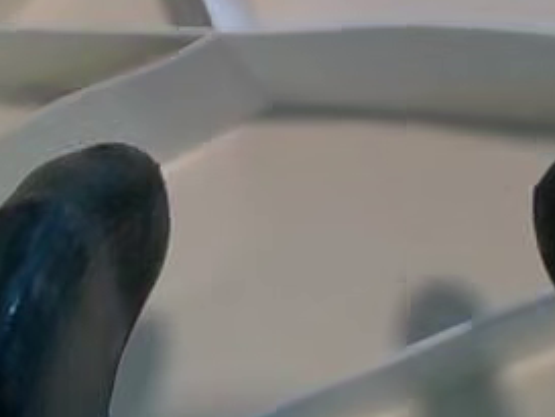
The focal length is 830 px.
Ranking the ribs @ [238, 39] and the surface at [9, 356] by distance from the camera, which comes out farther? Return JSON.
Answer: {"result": "ribs @ [238, 39]"}
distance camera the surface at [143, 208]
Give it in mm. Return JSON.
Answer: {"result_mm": 93}
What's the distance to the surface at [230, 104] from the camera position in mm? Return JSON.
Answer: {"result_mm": 169}
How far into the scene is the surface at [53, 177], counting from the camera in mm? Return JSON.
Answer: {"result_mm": 85}
